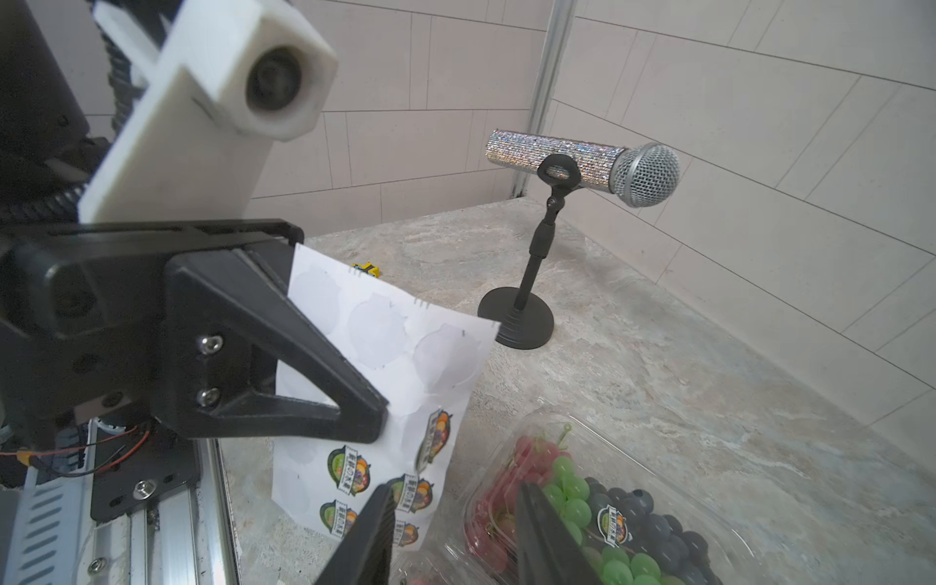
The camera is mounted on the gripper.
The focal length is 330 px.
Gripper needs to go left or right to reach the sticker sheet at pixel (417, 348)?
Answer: left
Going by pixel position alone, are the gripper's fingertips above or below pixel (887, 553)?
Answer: above
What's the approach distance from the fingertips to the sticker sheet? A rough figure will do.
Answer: 1 in
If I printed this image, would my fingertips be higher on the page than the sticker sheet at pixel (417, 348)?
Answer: no
